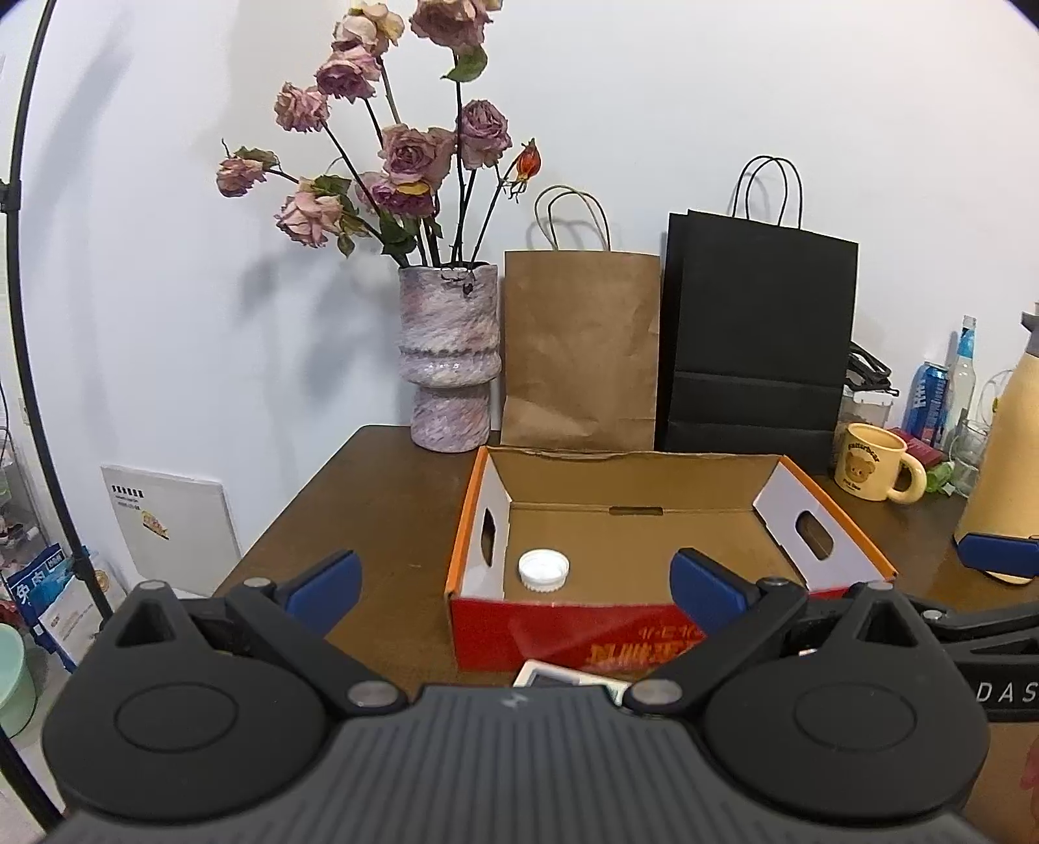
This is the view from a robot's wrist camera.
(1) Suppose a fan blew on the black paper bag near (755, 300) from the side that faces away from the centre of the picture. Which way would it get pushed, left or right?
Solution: Left.
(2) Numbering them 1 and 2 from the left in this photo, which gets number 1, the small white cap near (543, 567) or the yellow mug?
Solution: The small white cap.
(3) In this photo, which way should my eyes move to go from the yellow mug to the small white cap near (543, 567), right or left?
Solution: Left.
